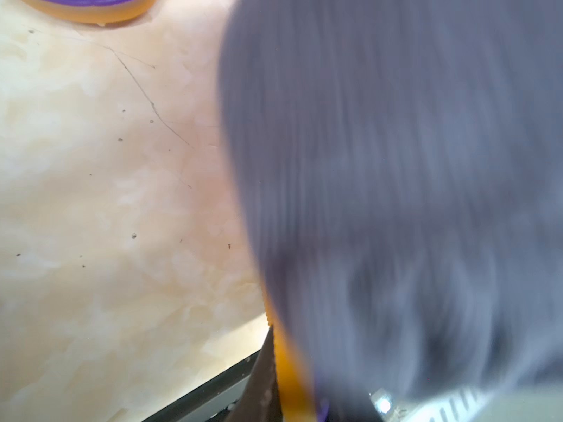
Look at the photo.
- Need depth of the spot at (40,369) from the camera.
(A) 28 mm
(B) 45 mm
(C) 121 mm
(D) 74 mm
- C
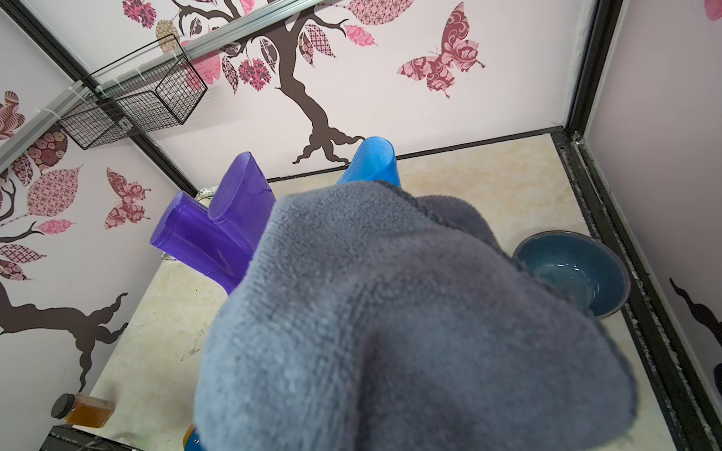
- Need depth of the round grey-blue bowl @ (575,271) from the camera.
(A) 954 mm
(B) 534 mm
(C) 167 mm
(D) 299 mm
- B
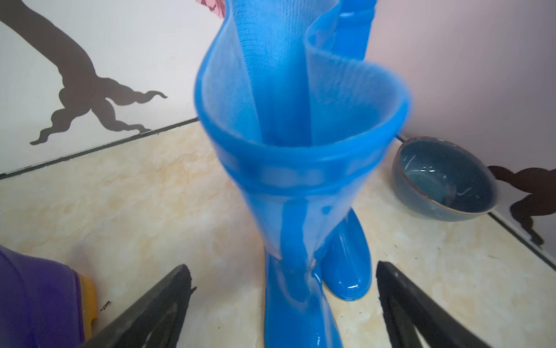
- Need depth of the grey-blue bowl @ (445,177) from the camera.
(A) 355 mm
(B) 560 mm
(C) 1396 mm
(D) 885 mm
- A
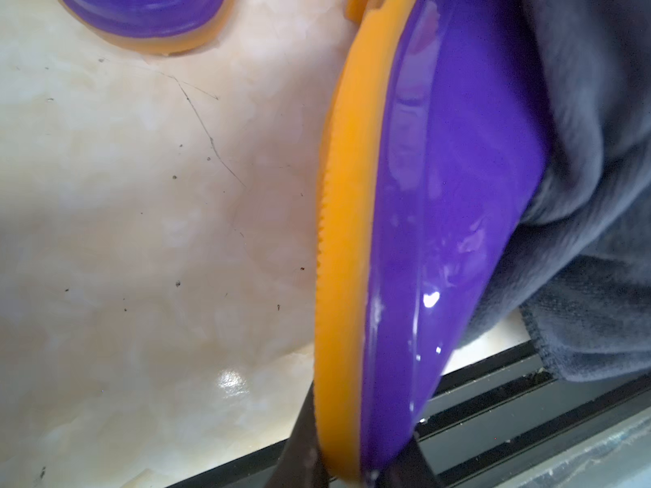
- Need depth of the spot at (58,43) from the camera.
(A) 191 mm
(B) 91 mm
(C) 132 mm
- C
